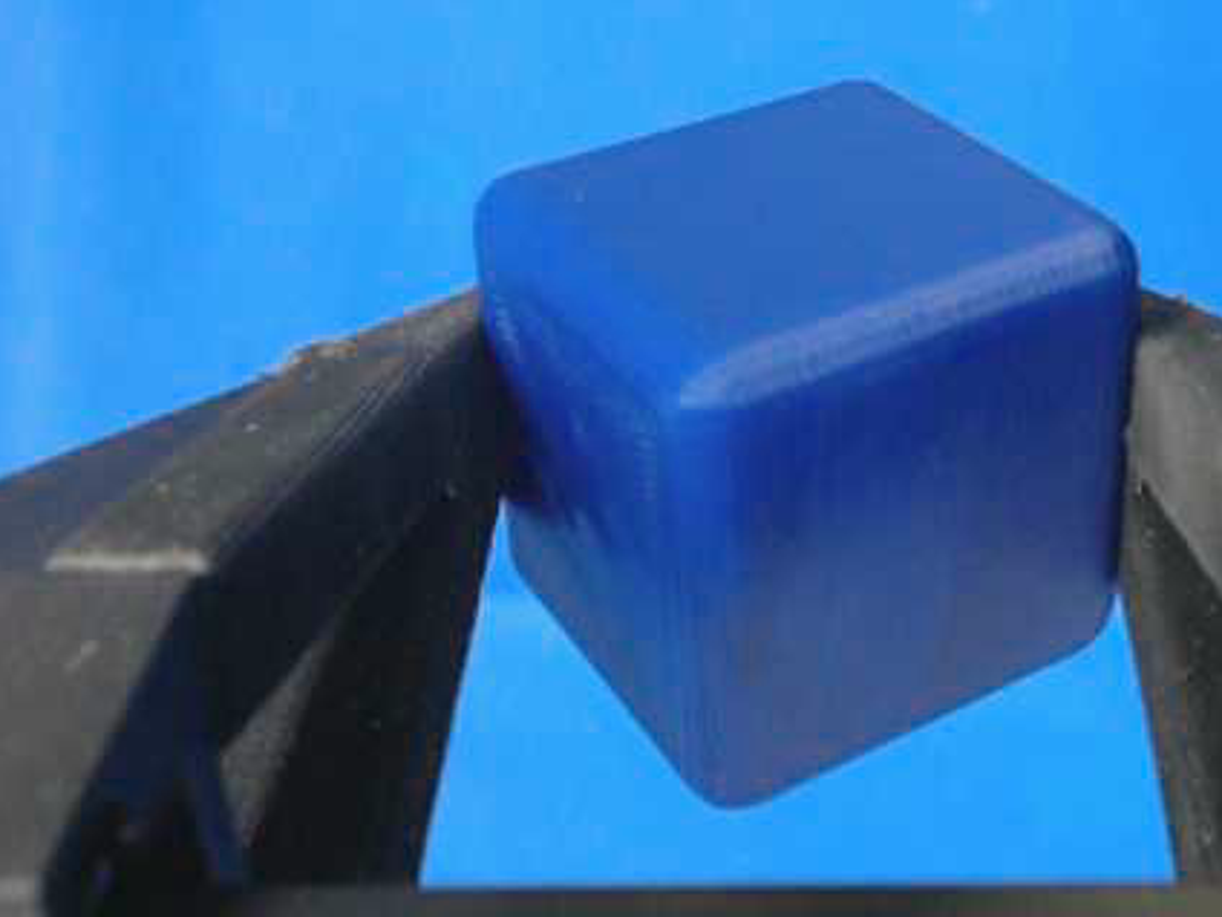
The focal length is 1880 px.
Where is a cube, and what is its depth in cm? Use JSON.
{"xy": [814, 347], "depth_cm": 11.9}
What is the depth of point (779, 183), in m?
0.138
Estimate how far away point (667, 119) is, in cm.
42.4
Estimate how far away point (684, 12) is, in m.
0.432
